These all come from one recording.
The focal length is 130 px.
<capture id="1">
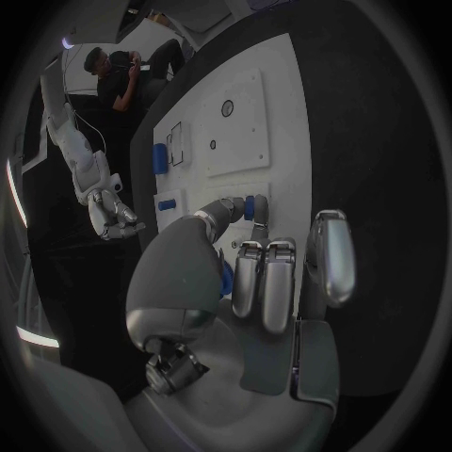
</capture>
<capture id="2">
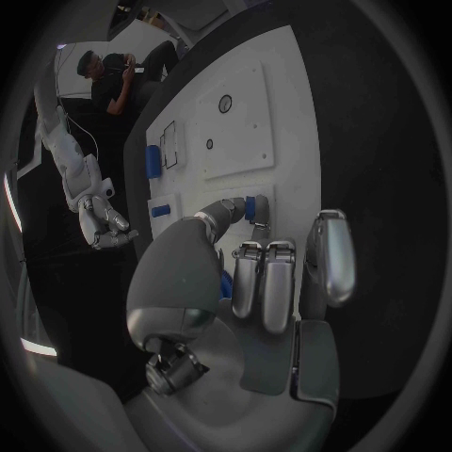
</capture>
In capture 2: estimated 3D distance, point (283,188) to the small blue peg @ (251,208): 4.0 centimetres.
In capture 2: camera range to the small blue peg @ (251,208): 12.3 centimetres.
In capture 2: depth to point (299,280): 13.2 centimetres.
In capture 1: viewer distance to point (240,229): 18.4 centimetres.
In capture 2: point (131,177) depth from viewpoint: 41.2 centimetres.
